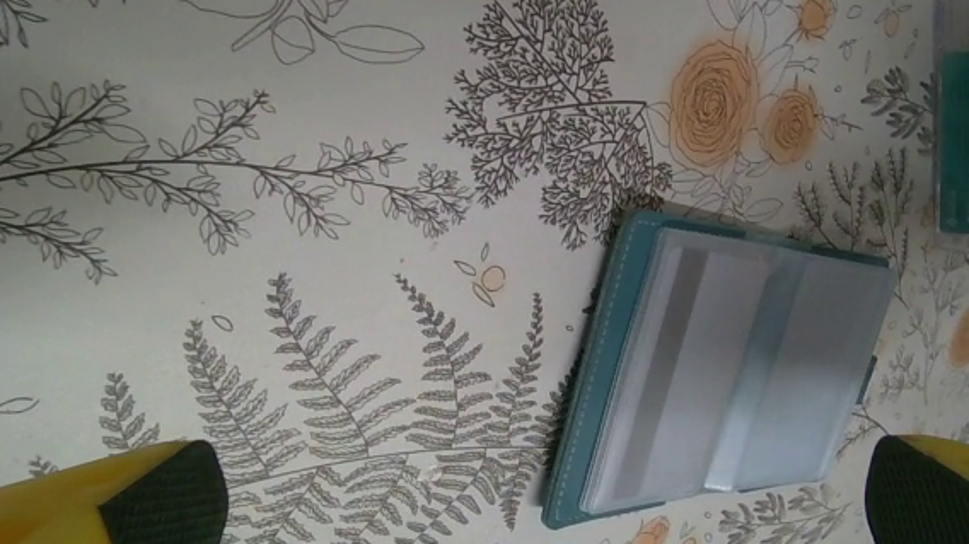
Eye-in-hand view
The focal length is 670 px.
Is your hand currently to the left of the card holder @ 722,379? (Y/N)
Y
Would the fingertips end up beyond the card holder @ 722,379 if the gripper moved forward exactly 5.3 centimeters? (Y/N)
N
